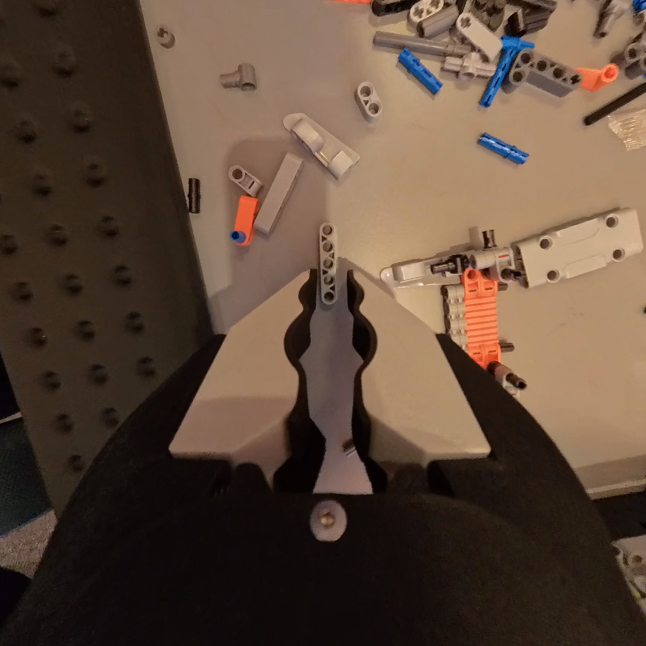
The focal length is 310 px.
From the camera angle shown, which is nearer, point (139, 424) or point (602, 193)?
point (139, 424)

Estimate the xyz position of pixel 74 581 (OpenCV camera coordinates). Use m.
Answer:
(-0.036, 0.037, 0.050)

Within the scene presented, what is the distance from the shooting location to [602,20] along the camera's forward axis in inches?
5.06

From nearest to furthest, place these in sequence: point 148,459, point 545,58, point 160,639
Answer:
point 160,639, point 148,459, point 545,58

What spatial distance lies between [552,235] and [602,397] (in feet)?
0.312

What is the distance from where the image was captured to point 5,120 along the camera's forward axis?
0.426ft

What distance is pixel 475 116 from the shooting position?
0.466 ft

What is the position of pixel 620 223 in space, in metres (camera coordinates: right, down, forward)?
(0.142, -0.049, 0.143)

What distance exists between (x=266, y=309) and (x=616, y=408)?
0.197m

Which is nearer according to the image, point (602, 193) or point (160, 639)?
point (160, 639)

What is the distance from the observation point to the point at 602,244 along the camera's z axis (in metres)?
0.146

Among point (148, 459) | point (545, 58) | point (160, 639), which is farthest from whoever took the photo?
point (545, 58)

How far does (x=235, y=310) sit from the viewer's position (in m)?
0.166

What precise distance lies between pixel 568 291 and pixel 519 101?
0.317 ft

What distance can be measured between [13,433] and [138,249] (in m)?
0.261

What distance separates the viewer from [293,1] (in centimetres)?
13.4

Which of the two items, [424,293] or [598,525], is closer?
[598,525]

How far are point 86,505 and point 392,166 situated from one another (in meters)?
0.160

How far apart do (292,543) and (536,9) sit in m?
0.216

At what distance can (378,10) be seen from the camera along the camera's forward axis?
5.11 inches

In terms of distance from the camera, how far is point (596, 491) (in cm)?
18.1

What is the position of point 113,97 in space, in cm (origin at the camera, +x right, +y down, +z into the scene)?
(-8.8, -9.6, 12.9)

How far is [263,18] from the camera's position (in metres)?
0.136
